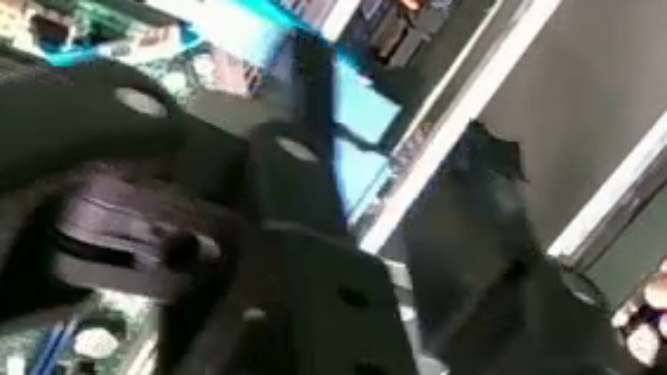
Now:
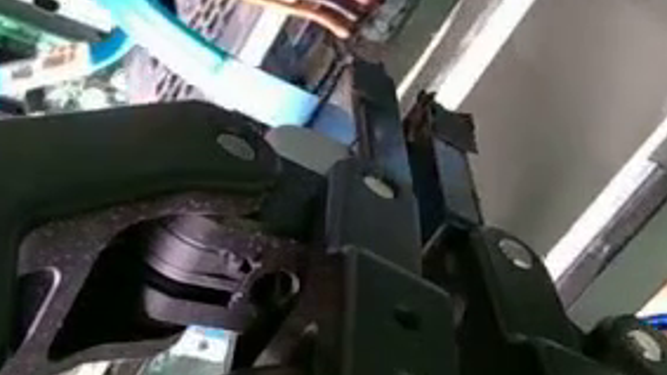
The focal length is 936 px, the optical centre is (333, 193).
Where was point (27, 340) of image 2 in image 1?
on the gripper
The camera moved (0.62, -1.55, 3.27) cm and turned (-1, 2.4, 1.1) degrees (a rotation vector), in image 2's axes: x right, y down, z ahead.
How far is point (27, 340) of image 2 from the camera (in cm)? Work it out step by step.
Same point in image 1: it moves with the camera, so can't triangulate
Estimated depth ≈ 9.3 cm
